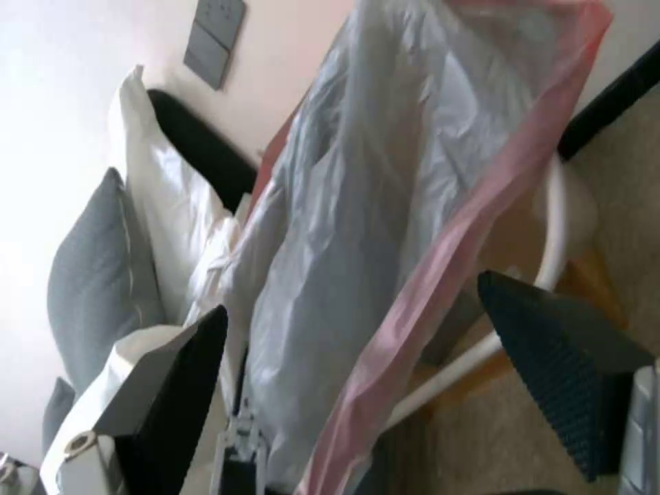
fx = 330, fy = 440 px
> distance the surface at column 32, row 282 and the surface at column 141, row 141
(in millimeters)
Roughly 1167 mm in a straight line.
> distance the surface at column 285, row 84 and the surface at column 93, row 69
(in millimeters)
Roughly 493 mm in a straight line.
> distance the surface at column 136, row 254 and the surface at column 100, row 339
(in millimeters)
Roughly 145 mm in a straight line.
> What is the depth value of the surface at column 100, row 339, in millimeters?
It's 617 mm away.
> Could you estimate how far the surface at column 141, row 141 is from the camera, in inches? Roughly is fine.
Roughly 30 in.
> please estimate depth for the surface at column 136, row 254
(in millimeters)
About 697 mm from the camera.
